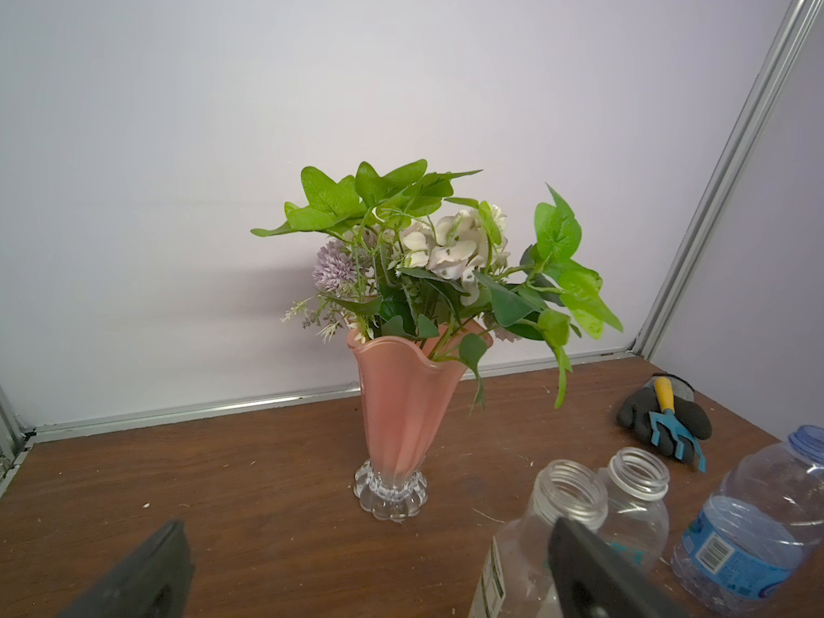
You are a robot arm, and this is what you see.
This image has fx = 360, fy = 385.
Input: How far ahead along the tool axis is the bottle at (762, 522) from the TCP, in cm? Roughly is fine. Number only.
Output: 14
Input: Is the bottle at (762, 522) left or right of the robot hand?
Output: right
